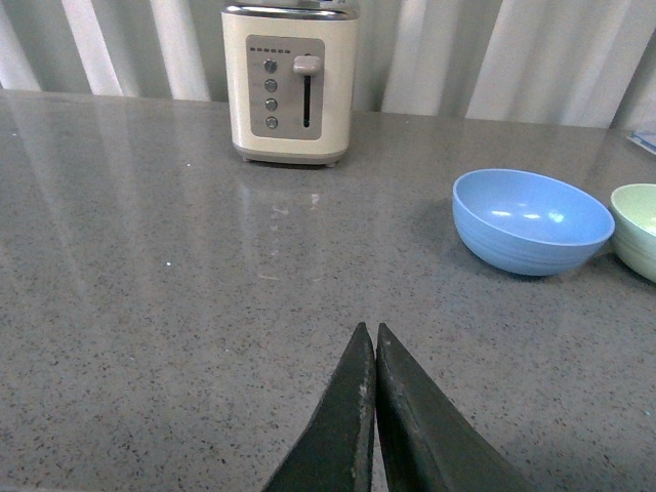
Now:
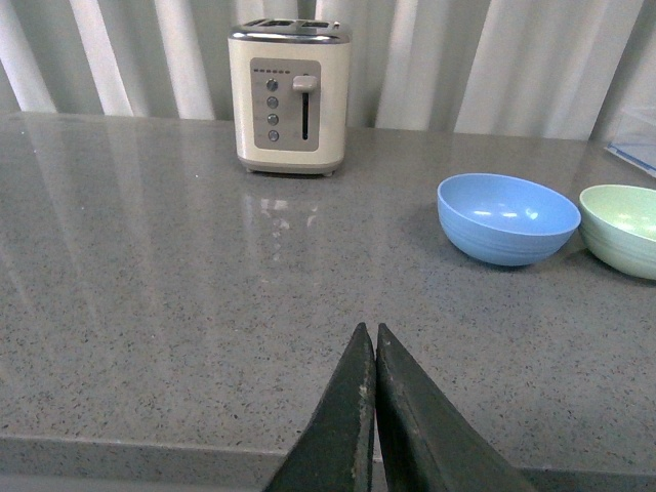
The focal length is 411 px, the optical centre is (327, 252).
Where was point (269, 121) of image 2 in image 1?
[267, 106]
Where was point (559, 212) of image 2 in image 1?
[588, 216]
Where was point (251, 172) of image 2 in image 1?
[248, 161]
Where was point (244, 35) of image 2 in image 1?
[239, 9]
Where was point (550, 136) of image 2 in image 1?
[569, 124]
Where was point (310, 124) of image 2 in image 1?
[312, 110]
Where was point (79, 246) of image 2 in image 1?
[55, 246]
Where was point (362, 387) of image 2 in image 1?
on the gripper
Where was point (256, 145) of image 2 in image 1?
[253, 132]
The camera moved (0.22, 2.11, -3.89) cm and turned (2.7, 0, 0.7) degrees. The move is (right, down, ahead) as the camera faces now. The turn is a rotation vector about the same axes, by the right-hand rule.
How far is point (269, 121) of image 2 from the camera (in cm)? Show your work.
In image 1: (267, 106)
Lens distortion: small
Without the rotation = (267, 106) rotated by (-2.7, 0, -0.7) degrees = (266, 128)
Disparity in y = 128 - 121 = 7 px, too small to triangulate
Depth by eye ≈ 50.9 cm
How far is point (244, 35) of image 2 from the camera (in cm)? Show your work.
In image 1: (239, 9)
Lens distortion: small
Without the rotation = (239, 9) rotated by (-2.7, 0, -0.7) degrees = (239, 35)
Disparity in x = 239 - 244 = -5 px, too small to triangulate
Depth by eye ≈ 46.5 cm
